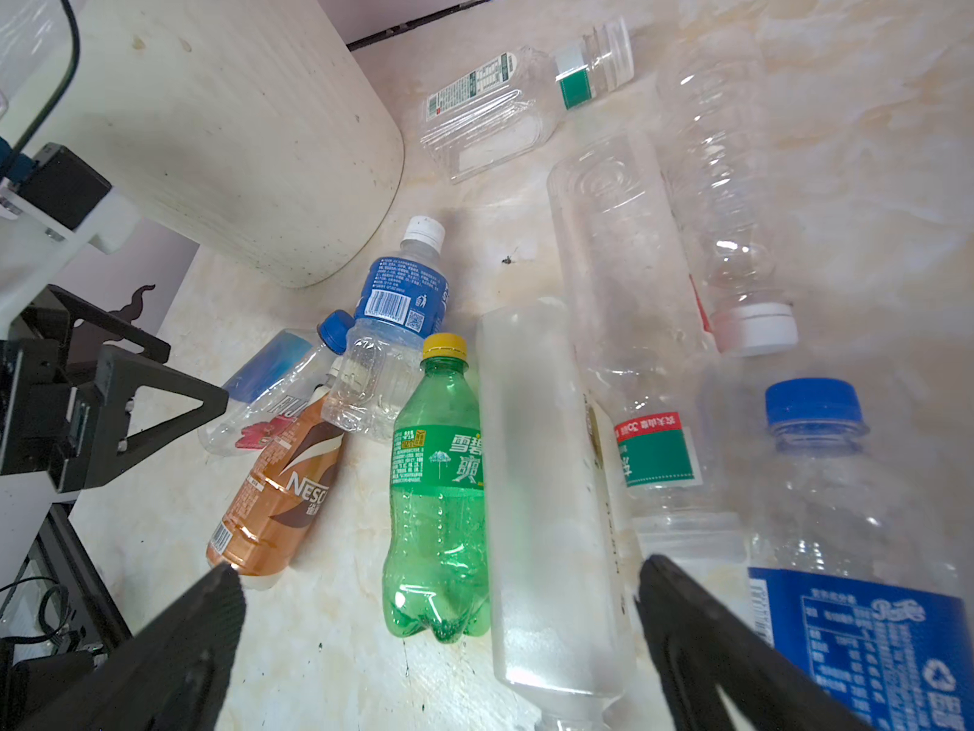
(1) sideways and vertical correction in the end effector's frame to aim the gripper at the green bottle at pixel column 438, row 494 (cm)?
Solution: right 0.2, then down 7.7
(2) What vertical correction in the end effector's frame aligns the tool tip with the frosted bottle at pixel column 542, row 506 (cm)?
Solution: down 6.1
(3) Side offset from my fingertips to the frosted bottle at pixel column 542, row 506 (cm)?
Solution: right 5.0
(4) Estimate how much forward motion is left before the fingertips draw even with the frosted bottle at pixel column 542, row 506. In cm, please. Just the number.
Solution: 7.8
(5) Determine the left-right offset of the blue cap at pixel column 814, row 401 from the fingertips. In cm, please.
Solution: right 15.5
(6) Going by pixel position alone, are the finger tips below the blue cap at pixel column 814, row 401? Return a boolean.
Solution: true
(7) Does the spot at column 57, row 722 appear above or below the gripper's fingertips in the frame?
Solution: below
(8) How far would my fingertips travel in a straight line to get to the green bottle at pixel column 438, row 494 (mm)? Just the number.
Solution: 127
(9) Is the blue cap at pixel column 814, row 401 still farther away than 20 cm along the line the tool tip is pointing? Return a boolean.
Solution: false
